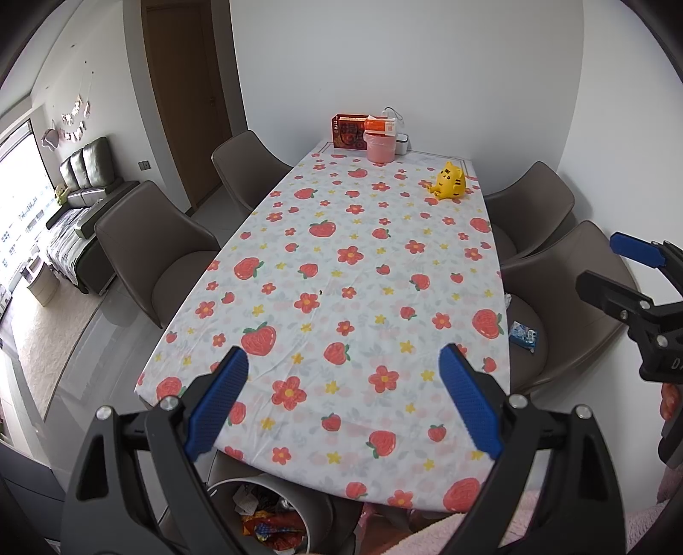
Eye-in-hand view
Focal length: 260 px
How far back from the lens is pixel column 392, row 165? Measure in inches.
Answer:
40.6 in
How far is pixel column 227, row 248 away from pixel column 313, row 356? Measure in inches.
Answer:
17.0 in
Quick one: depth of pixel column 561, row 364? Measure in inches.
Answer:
23.1 in
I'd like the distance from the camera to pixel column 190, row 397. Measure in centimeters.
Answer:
7.6 cm
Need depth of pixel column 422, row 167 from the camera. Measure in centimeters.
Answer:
102.2 cm
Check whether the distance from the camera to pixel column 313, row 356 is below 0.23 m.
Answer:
No
